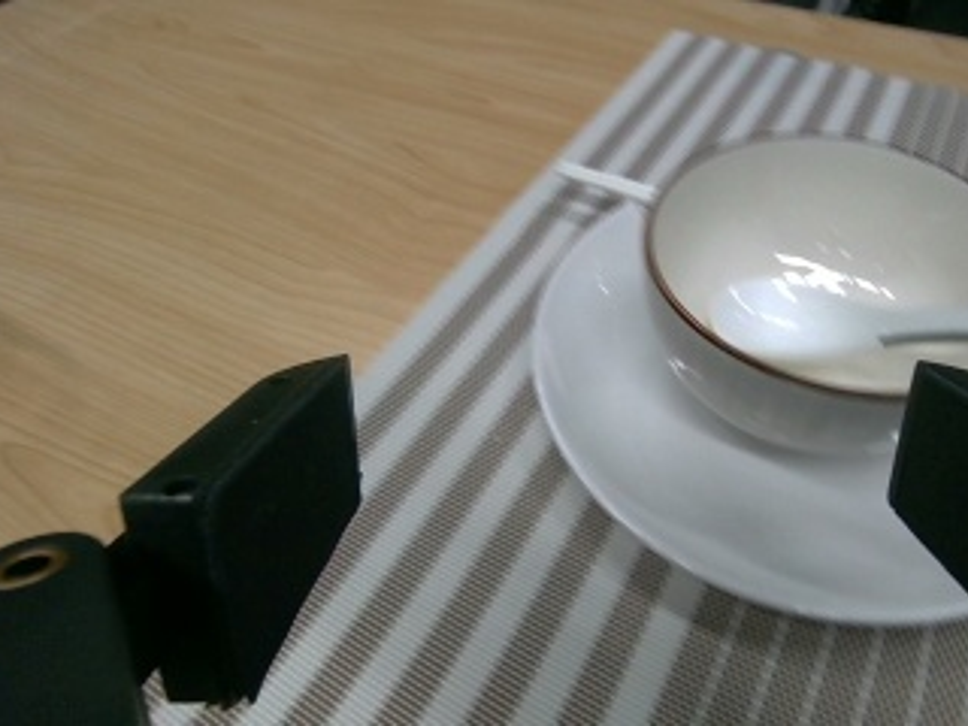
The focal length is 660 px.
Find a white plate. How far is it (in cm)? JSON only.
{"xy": [766, 518], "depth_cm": 21.5}
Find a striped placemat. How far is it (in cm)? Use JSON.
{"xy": [500, 612], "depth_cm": 20.3}
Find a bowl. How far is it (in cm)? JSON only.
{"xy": [839, 216], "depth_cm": 24.3}
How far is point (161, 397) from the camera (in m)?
0.259
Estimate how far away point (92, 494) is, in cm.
23.3
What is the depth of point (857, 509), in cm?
21.6
